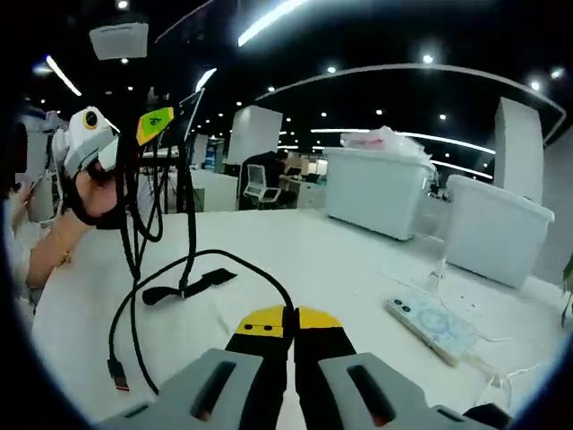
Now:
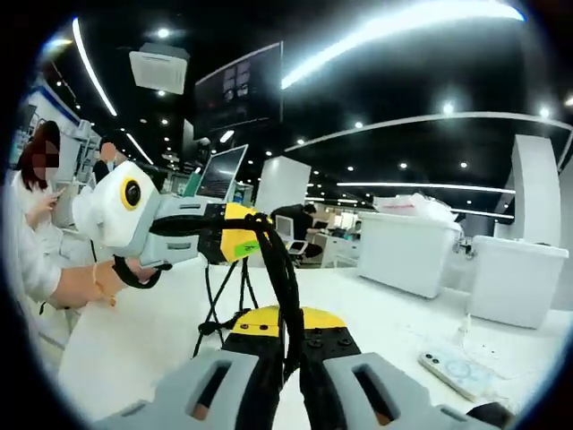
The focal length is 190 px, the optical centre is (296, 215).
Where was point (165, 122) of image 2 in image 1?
[130, 88]
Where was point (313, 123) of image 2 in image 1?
[284, 69]
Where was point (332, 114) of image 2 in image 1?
[303, 59]
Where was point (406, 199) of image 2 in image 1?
[375, 133]
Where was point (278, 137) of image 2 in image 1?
[248, 86]
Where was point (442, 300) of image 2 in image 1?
[415, 244]
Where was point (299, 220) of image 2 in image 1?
[271, 167]
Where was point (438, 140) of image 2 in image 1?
[416, 90]
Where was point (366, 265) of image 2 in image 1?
[332, 203]
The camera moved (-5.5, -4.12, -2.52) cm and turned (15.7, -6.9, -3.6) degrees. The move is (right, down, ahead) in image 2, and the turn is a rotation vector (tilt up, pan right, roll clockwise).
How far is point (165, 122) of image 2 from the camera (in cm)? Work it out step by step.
In image 1: (130, 88)
Lens distortion: too large to triangulate
Depth by eye ≈ 348.8 cm
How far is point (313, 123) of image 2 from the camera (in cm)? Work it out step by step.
In image 1: (284, 69)
Lens distortion: too large to triangulate
Depth by eye ≈ 355.6 cm
